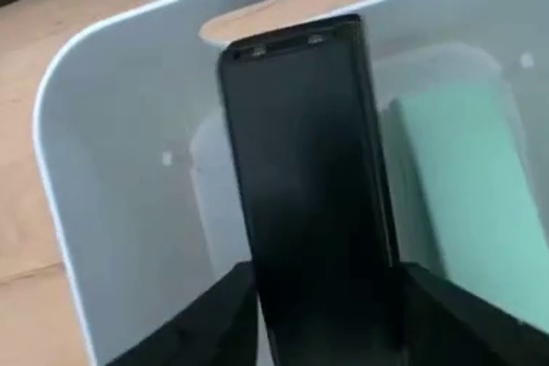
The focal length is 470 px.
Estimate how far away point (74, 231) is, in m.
0.115
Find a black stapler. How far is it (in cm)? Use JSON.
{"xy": [308, 179], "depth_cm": 9.4}
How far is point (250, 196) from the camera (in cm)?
9.7
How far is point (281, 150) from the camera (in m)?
0.094
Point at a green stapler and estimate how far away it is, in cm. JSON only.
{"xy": [475, 206], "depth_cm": 12.6}
